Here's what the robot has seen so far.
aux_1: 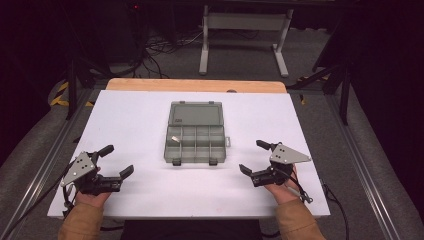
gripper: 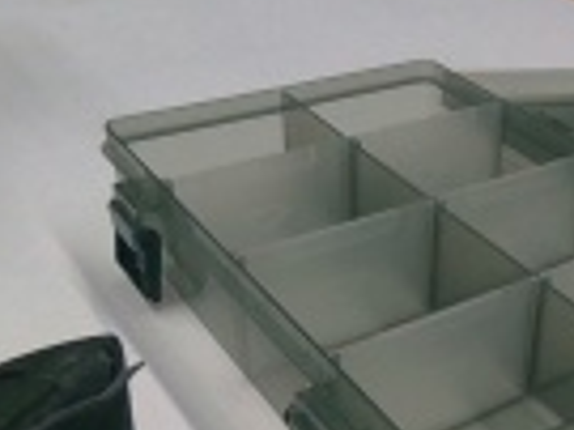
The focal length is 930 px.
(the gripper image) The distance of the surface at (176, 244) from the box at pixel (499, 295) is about 102 millimetres.
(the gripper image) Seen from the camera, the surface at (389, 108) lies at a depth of 364 millimetres.
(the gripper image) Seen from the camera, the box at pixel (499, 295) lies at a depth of 225 millimetres.
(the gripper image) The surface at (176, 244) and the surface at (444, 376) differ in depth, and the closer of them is the surface at (444, 376).
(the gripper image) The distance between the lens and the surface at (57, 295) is 313 millimetres.
